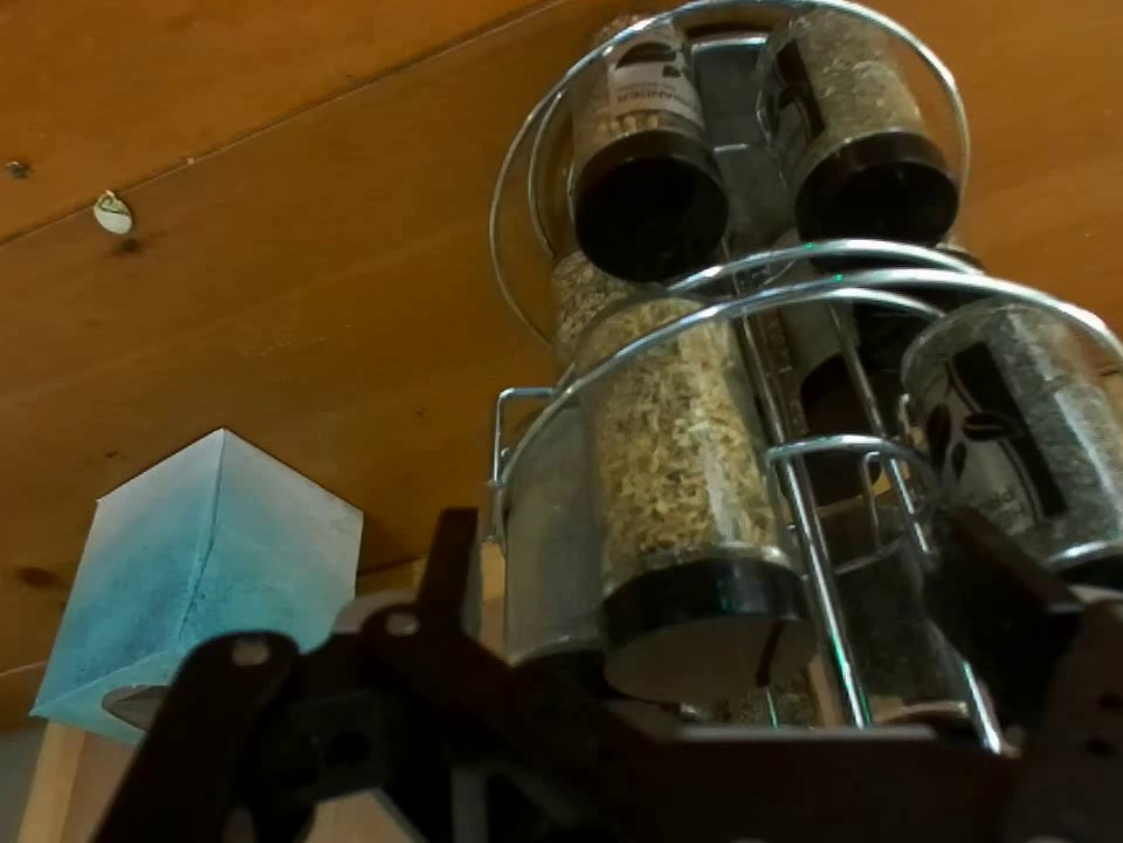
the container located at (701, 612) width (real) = 3.6cm
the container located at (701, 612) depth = 15.9cm
